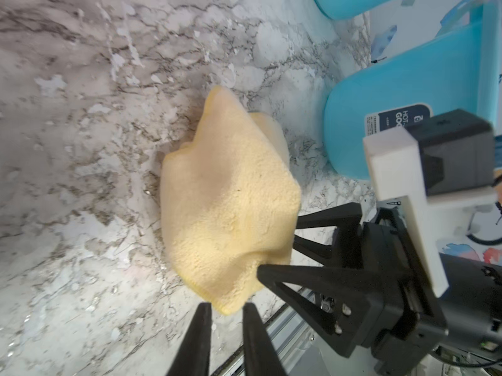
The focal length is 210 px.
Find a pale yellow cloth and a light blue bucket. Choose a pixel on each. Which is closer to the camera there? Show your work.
Pale yellow cloth: pixel (230, 191), depth ≈ 14.5 cm
Light blue bucket: pixel (442, 77), depth ≈ 23.2 cm
Depths: 14.5 < 23.2
Closer to the camera: pale yellow cloth
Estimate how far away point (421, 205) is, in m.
0.11
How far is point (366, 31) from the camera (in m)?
0.47
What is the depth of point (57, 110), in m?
0.14
